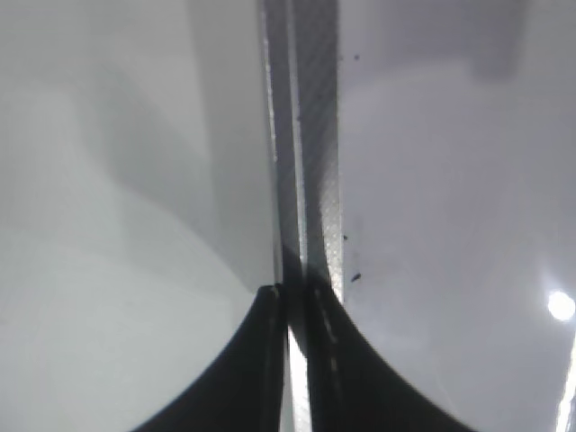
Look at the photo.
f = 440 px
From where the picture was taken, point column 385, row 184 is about 11.9 cm away.
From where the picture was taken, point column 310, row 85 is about 10.8 cm away.
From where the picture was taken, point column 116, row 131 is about 11.0 cm away.
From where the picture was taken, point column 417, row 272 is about 13.0 cm away.
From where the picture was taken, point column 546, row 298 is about 13.9 cm away.
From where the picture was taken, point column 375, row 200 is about 12.1 cm away.
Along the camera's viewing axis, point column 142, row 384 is 13.9 cm out.
